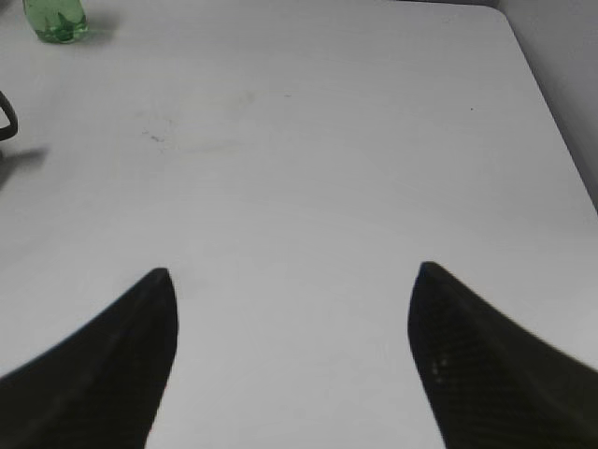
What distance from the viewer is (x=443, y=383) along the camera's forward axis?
102 millimetres

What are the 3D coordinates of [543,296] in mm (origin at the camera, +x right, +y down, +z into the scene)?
(186, 68, 356)

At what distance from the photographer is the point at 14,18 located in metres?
0.561

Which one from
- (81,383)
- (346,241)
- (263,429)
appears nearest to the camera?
(81,383)

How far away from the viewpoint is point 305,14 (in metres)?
0.594

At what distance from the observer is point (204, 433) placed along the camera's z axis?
0.941ft

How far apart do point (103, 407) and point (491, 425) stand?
0.216ft

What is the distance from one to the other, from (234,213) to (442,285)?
0.986ft

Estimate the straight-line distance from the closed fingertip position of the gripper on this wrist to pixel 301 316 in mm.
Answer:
222

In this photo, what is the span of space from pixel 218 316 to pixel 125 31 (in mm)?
393

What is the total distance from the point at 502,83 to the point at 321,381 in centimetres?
39.3

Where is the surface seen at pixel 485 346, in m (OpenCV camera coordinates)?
(0.033, 0.025, 0.082)

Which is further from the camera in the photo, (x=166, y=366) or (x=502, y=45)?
(x=502, y=45)

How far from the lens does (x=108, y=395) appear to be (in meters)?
0.080

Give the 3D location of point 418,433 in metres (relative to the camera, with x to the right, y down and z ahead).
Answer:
(0.074, 0.143, 0.292)

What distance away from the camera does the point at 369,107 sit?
19.12 inches

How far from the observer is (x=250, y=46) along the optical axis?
1.786 ft

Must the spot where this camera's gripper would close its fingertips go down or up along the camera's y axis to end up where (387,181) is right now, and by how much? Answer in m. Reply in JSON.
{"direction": "up", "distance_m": 0.050}

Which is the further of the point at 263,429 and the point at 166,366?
the point at 263,429

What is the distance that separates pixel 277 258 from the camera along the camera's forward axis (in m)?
0.365

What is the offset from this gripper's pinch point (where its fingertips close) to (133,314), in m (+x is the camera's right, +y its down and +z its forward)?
(-0.032, -0.004, -0.029)

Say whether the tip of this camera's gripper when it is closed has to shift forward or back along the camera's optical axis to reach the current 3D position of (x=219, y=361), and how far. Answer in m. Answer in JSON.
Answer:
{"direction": "forward", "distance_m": 0.193}

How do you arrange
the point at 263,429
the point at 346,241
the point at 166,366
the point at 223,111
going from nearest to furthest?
the point at 166,366 < the point at 263,429 < the point at 346,241 < the point at 223,111

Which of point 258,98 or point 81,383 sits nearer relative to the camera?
point 81,383

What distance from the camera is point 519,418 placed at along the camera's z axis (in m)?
0.070

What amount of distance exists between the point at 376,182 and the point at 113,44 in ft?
1.146

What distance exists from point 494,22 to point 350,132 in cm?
29.3
